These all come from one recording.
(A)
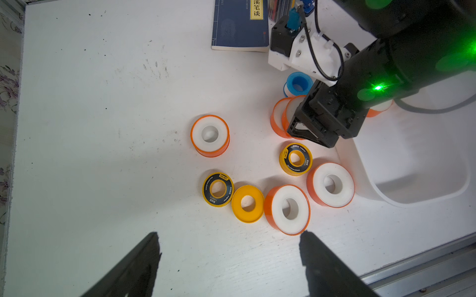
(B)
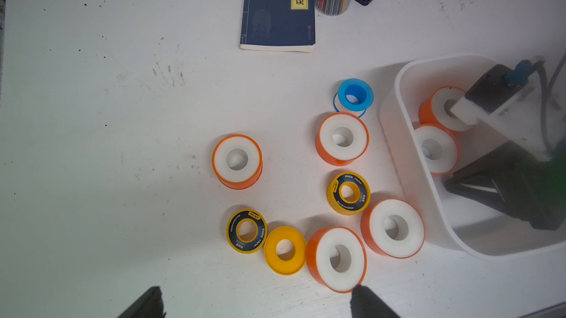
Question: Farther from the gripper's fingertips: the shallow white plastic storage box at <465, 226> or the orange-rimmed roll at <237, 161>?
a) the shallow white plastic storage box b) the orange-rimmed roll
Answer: a)

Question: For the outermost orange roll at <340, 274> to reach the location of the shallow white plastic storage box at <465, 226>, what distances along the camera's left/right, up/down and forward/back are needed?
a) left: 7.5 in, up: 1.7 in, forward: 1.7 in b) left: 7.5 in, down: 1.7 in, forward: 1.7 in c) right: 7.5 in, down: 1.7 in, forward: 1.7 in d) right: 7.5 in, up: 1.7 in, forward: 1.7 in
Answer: d)

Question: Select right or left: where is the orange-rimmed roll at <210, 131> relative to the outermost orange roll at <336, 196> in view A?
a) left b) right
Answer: a)

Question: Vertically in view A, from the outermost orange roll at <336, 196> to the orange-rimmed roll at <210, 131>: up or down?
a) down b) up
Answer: b)

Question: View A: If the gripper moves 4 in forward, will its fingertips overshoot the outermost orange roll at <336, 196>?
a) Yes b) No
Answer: b)

